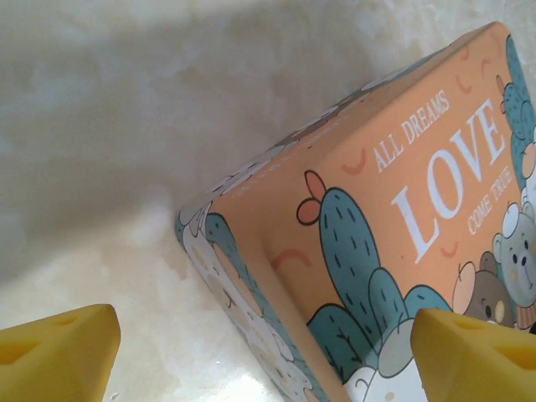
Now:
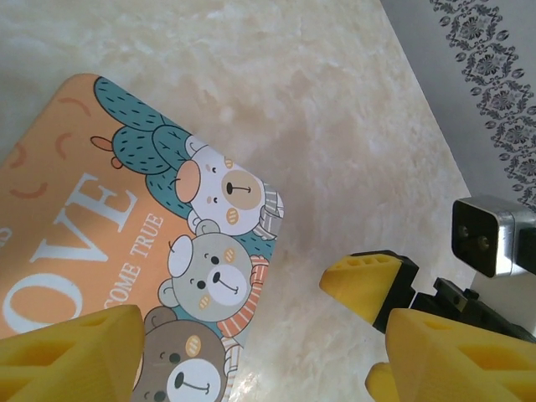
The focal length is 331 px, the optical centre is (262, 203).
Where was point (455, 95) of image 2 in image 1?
out of view
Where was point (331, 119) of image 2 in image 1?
hidden
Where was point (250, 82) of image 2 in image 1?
hidden
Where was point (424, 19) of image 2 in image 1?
out of view
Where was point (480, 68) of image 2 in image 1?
out of view
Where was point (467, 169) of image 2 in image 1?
out of view
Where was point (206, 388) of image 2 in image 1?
hidden
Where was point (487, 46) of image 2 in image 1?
out of view
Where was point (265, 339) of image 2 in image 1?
hidden
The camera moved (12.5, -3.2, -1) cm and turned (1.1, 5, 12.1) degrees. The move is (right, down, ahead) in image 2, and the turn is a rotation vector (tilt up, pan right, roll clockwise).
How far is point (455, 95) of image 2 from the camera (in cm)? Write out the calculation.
Match in image 1: out of view, so can't triangulate
Depth ~ 53.4 cm
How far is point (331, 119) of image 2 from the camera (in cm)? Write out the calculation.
Match in image 1: hidden, so can't triangulate
Depth ~ 35.9 cm
